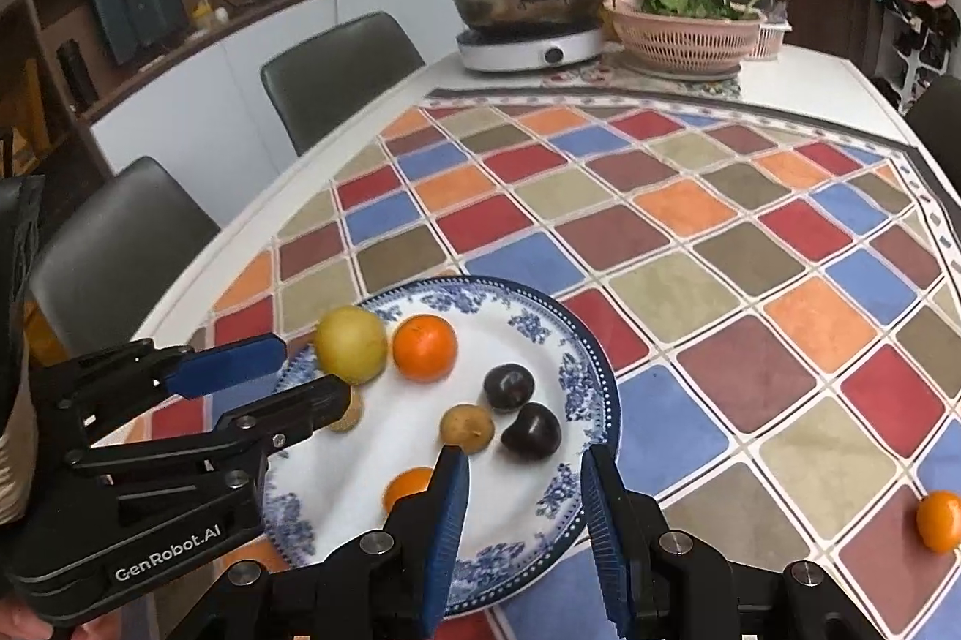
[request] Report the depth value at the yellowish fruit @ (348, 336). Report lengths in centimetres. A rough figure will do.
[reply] 25 cm.
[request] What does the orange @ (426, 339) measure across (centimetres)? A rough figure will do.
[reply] 4 cm.
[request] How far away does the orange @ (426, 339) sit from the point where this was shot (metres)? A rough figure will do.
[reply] 0.25 m.
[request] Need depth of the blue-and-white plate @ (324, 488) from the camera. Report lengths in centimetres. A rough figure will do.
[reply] 23 cm.
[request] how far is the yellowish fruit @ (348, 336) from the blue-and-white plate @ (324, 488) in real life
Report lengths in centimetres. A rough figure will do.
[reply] 9 cm.
